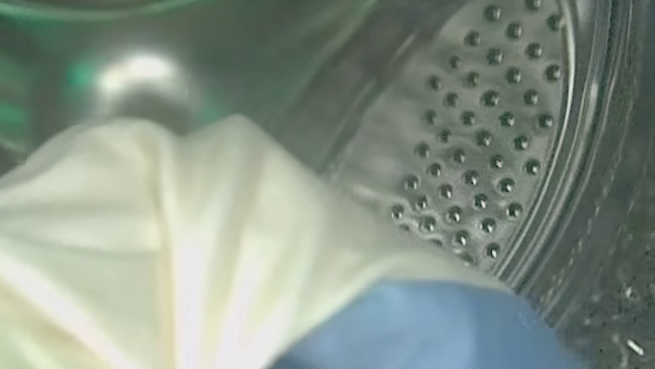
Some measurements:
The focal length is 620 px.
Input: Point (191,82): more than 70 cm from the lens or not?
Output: nope
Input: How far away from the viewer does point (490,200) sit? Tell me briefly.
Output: Looks like 34.4 cm.
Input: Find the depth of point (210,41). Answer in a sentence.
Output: The camera is 28.4 cm from point (210,41).
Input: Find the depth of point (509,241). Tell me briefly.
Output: Somewhere near 34.9 cm.
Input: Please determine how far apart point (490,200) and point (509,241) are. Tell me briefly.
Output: Roughly 2.4 cm.
